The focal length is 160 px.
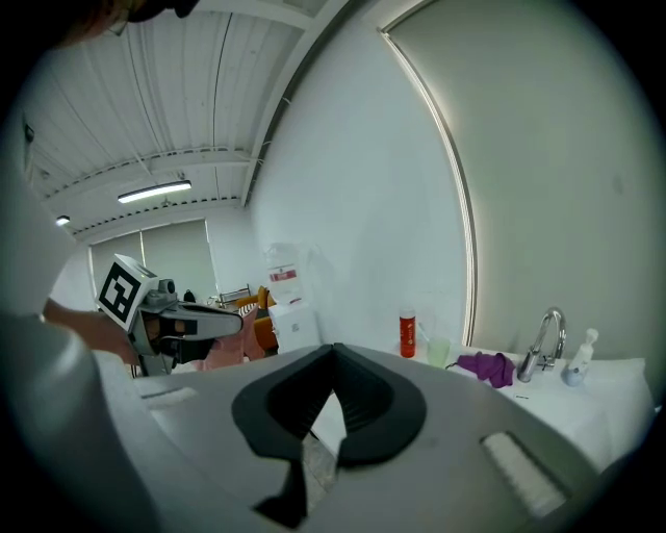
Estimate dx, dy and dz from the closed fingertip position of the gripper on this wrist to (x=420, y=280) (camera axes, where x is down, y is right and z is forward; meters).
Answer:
(0.002, 0.347, 0.451)

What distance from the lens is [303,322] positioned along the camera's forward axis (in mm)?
1163

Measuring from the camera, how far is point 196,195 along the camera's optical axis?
8.839ft

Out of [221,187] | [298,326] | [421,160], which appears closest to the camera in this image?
[421,160]

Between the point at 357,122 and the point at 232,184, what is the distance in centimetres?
332.0

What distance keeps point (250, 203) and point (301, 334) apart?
3487 millimetres

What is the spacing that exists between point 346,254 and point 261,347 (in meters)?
1.437

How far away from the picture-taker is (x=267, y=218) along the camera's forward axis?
2.176 meters

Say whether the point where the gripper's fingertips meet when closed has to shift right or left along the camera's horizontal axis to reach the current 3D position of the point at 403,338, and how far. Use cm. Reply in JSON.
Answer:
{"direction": "right", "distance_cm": 27.6}

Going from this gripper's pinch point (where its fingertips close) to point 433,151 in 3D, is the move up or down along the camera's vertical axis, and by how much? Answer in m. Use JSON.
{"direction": "up", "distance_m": 0.445}

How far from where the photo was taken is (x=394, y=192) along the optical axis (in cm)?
57.2

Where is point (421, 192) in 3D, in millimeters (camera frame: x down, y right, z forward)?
(-265, 318, 484)

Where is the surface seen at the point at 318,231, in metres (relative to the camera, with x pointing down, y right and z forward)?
(-0.245, -0.097, 1.089)

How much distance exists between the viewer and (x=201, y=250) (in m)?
3.279

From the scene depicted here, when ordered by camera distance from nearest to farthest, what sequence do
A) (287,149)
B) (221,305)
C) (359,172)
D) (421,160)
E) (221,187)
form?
(421,160)
(359,172)
(287,149)
(221,187)
(221,305)

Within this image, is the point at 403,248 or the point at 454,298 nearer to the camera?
the point at 454,298

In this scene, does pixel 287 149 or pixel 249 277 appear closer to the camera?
pixel 287 149

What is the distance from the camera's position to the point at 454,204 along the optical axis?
408 millimetres

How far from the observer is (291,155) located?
1233mm

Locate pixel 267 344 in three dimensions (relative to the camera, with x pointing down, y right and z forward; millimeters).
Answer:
(877, -729, 1591)

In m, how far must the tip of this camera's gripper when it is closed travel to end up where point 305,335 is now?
1.197

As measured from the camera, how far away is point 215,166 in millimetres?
1759

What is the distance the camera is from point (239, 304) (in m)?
3.243

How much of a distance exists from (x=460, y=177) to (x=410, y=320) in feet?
1.902

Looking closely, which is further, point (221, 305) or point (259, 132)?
point (221, 305)

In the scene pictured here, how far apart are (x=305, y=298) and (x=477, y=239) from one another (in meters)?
1.167

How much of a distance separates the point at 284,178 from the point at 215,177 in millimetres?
2086
